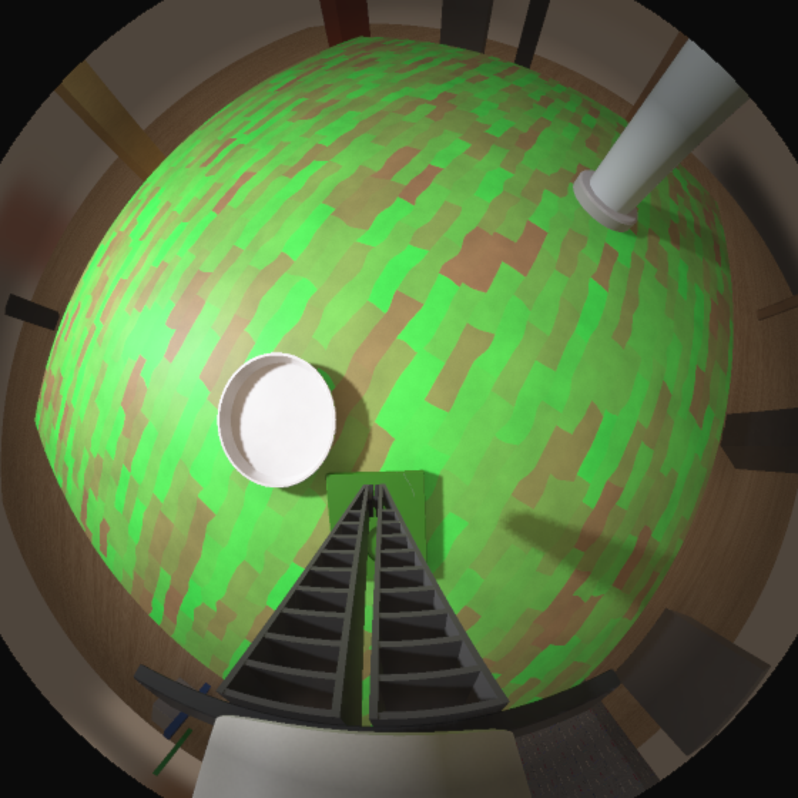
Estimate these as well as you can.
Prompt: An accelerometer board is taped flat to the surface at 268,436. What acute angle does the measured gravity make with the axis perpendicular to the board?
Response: About 0 deg.

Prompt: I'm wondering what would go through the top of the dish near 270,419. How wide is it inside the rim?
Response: About 9.9 centimeters.

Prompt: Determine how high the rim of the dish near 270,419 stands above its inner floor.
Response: About 1.3 centimeters.

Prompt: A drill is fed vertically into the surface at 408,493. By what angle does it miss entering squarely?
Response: About 0 deg.

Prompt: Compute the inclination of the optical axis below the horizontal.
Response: About 85 deg.

